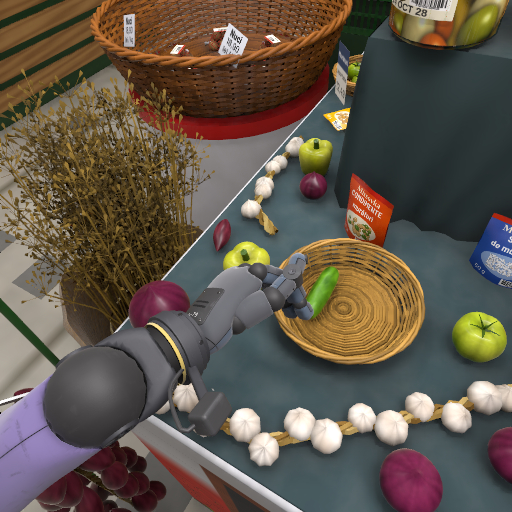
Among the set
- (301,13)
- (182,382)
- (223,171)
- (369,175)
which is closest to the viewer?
(182,382)

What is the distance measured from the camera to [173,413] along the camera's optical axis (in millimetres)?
281

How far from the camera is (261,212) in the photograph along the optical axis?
69.2cm

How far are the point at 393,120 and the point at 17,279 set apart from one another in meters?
1.781

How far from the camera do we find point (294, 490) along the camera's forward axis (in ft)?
1.426

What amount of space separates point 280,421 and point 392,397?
14.0cm

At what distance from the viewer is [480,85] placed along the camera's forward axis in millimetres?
486

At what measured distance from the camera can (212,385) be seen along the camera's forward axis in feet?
1.695

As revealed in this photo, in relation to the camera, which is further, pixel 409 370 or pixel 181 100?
pixel 181 100

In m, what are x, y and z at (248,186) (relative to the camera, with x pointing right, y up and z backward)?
(-0.014, 0.132, -0.768)

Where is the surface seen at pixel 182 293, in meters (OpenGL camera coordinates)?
(-0.100, -0.051, -0.547)

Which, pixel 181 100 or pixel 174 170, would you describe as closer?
pixel 174 170

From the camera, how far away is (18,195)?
7.177ft

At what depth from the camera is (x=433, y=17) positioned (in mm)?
454

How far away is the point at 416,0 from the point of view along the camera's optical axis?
45.5 cm

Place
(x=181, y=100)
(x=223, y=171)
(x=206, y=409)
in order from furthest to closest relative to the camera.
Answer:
(x=223, y=171)
(x=181, y=100)
(x=206, y=409)

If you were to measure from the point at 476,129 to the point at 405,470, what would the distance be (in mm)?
421

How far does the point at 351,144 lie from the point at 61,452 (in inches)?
21.22

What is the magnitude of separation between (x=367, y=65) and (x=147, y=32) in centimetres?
100.8

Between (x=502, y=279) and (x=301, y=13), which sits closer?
(x=502, y=279)

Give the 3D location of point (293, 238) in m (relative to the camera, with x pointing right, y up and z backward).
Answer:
(0.063, 0.029, -0.673)

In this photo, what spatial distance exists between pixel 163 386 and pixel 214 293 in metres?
0.092

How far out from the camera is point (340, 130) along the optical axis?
86.9 cm
